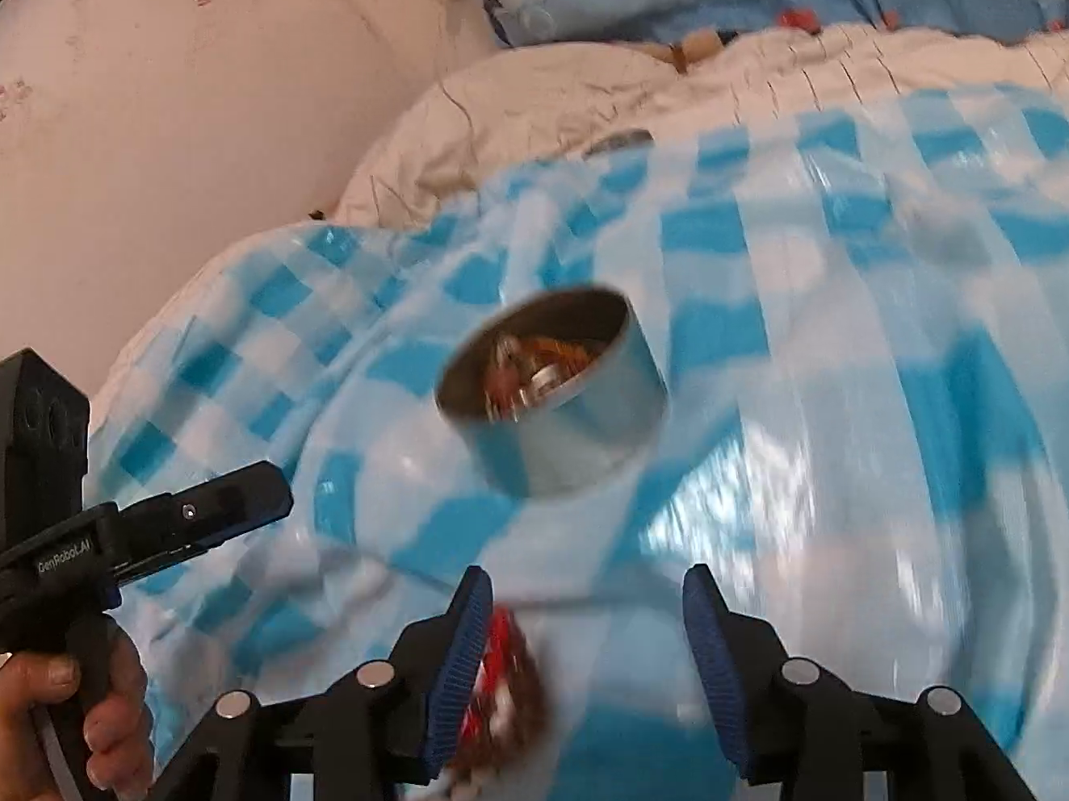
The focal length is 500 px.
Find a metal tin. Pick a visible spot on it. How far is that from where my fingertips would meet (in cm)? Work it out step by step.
Where the fingertips would meet: pixel (591, 595), depth ~ 12.9 cm
Metal tin: pixel (601, 417), depth ~ 19.3 cm
Ahead = object depth - fingertip depth = 19.3 - 12.9 = 6.4 cm
Right of the fingertips ~ 0.4 cm
Down from the fingertips ~ -5.3 cm
Straight-line distance = sqrt(ahead**2 + right**2 + down**2) = sqrt(6.4**2 + 0.4**2 + (-5.3)**2) = 8.3 cm
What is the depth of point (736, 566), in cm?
13.9
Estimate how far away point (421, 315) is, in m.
0.34
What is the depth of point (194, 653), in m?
0.23
